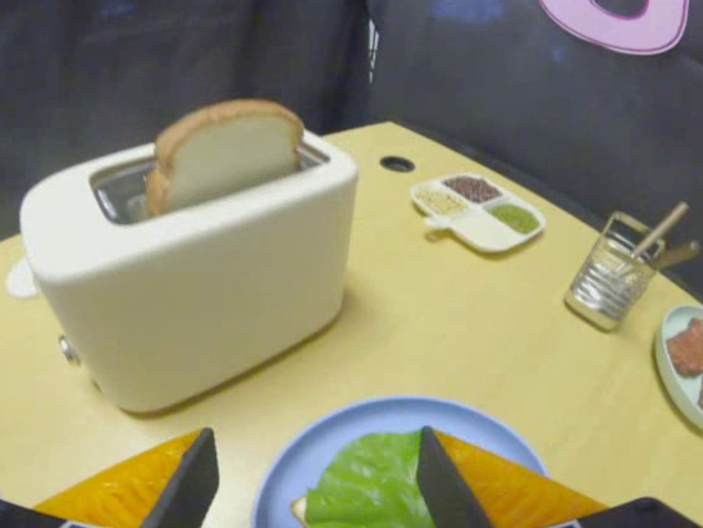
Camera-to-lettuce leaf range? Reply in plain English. About 20cm.
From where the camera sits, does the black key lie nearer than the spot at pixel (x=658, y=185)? I can't tell, because I don't see any black key.
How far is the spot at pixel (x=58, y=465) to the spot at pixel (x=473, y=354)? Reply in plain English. Around 36cm.
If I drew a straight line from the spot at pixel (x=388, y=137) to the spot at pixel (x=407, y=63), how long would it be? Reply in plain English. Straight line: 21cm.
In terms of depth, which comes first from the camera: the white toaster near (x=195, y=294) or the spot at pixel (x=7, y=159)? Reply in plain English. Pretty sure it's the white toaster near (x=195, y=294).
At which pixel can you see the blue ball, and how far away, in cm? I can't spot any blue ball.
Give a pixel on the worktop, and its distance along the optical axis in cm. (x=451, y=338), 37cm
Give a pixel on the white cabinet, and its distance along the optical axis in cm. I can't see the white cabinet here.
